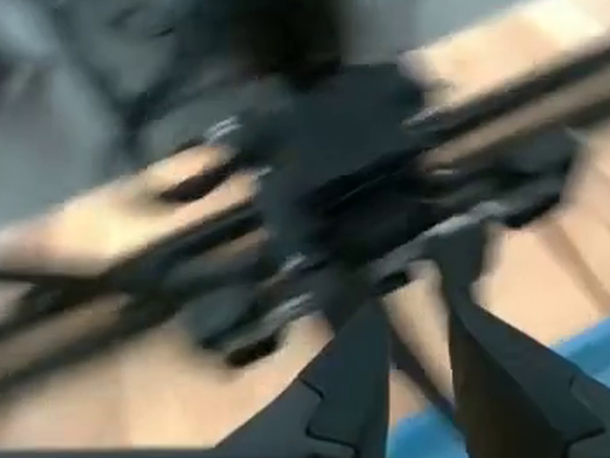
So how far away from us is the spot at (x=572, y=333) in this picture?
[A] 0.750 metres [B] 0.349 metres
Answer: [B] 0.349 metres
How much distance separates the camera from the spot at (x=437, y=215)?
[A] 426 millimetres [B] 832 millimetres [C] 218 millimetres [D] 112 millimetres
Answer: [C] 218 millimetres
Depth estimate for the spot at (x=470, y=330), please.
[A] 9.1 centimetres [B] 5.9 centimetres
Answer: [A] 9.1 centimetres
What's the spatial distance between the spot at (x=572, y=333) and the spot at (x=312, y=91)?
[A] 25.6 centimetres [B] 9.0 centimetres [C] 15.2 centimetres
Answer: [A] 25.6 centimetres
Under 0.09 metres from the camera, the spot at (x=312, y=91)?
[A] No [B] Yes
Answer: [A] No
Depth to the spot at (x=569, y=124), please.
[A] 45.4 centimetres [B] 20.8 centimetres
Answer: [A] 45.4 centimetres
